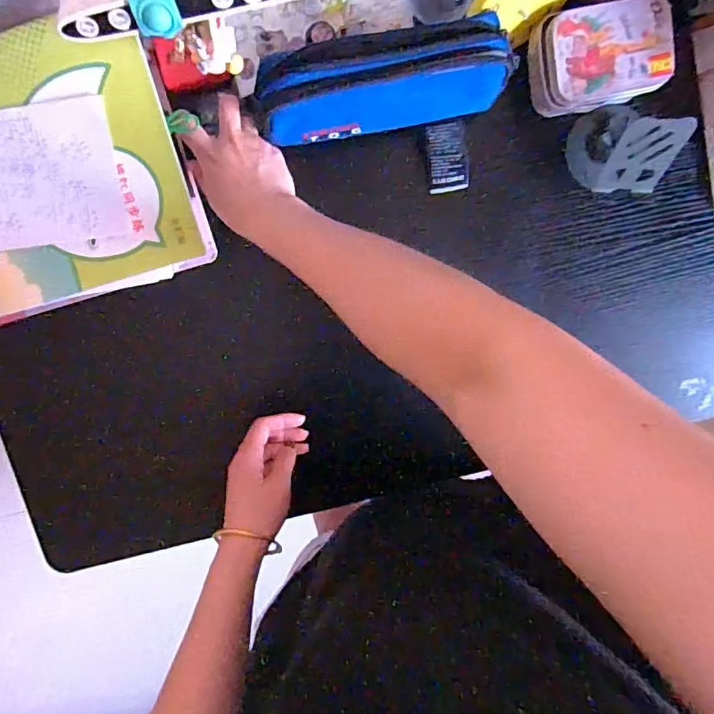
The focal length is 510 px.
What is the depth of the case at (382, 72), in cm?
46.1
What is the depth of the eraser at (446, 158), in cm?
50.9
